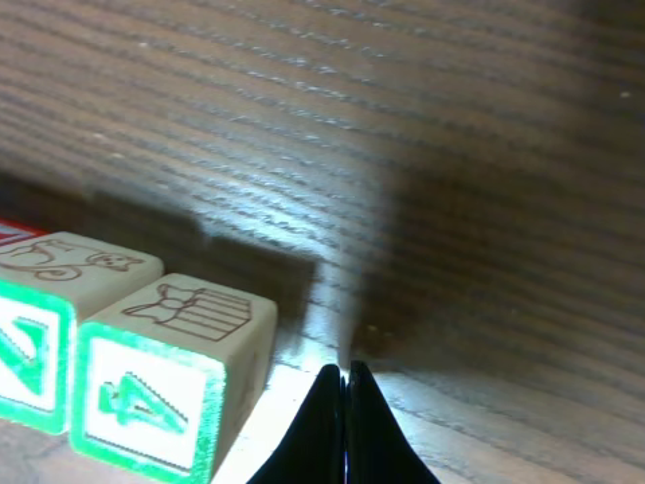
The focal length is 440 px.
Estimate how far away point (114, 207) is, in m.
0.106
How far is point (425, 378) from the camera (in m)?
0.102
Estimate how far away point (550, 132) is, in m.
0.086
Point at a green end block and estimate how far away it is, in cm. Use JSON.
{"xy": [147, 404], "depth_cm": 7.9}
